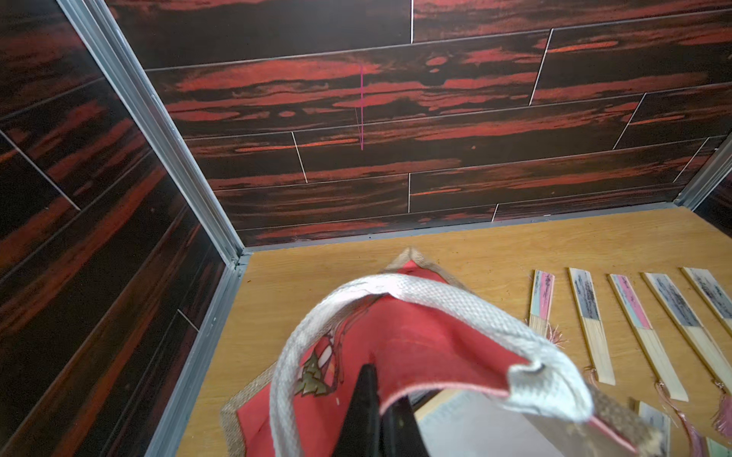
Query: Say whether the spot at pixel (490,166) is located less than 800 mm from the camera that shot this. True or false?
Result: true
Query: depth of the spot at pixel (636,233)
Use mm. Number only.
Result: 587
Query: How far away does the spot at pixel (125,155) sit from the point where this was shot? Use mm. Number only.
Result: 406
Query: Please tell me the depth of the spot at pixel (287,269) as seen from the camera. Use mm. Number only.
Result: 588
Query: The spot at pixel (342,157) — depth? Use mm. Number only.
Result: 517
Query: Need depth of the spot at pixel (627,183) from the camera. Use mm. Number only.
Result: 616
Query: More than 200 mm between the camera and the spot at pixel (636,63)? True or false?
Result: true
